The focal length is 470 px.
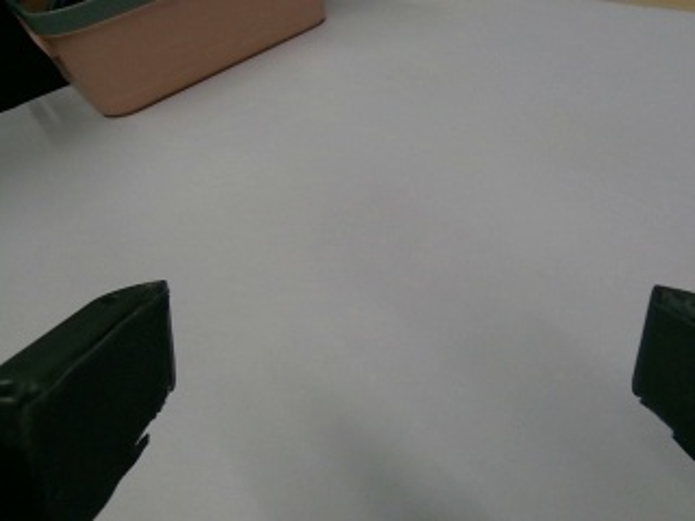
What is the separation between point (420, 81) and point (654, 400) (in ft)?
1.03

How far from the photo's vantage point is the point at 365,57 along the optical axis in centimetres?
40.5

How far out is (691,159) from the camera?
23.5 cm

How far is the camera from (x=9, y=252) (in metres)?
0.30

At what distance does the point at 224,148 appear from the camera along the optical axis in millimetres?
341

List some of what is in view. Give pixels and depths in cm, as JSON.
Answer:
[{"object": "pink basket", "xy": [190, 44], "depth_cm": 41.1}]

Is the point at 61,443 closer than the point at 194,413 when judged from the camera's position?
Yes

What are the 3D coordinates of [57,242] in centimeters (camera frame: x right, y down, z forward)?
(-18.5, -1.2, 30.2)

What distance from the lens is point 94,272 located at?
0.27m

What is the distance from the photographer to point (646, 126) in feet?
0.85

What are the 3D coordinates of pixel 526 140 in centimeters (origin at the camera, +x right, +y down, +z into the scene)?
(10.6, -7.1, 27.6)

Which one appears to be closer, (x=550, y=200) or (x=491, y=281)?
(x=491, y=281)

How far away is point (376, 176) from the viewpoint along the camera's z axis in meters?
0.28

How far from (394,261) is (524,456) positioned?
105 mm

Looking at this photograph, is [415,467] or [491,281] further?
[491,281]

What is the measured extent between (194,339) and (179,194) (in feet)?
0.42

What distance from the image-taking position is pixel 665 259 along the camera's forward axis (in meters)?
0.20

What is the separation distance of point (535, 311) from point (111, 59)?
374 millimetres
